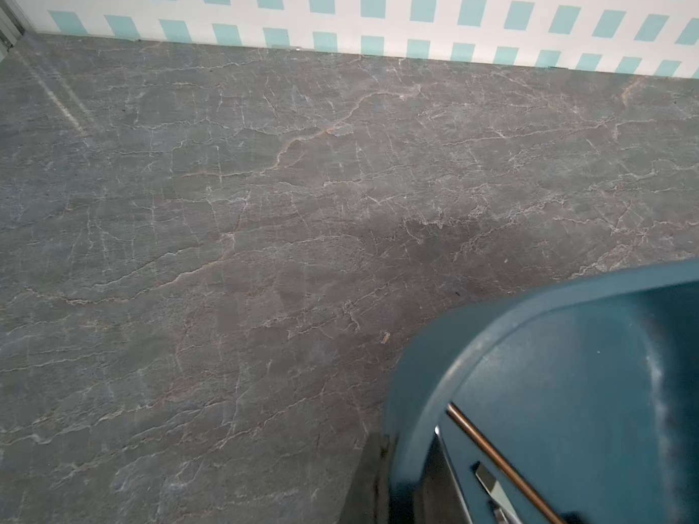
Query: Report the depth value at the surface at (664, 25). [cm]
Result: 38.2 cm
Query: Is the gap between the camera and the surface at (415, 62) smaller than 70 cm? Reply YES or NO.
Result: YES
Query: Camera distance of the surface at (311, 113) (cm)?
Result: 36.6 cm
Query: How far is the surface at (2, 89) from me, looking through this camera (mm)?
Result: 385 mm
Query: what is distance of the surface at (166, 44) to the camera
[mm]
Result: 424 mm
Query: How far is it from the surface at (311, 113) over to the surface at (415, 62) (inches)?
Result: 6.0 in
